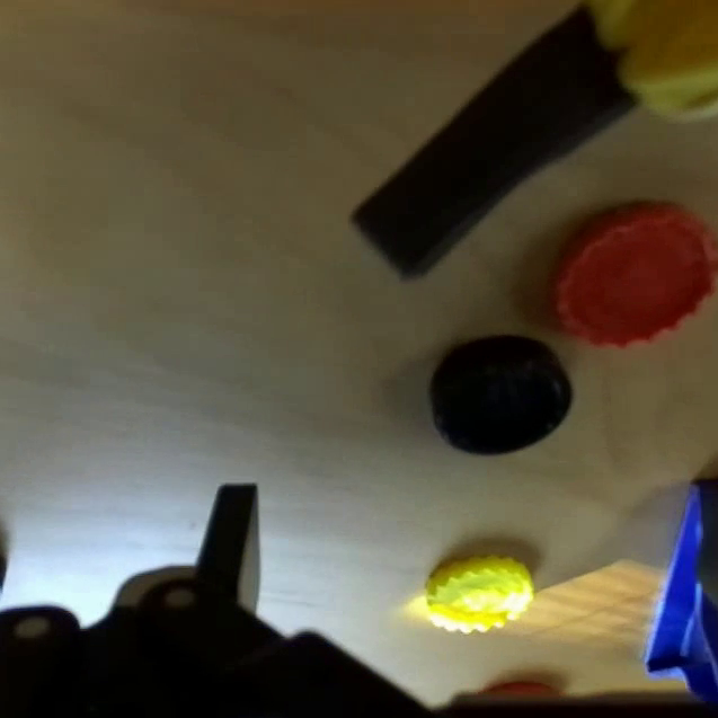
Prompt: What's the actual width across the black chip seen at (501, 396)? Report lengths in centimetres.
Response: 3.0

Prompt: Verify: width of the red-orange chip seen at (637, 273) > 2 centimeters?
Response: yes

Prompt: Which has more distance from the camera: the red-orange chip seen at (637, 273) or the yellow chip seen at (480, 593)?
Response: yellow chip

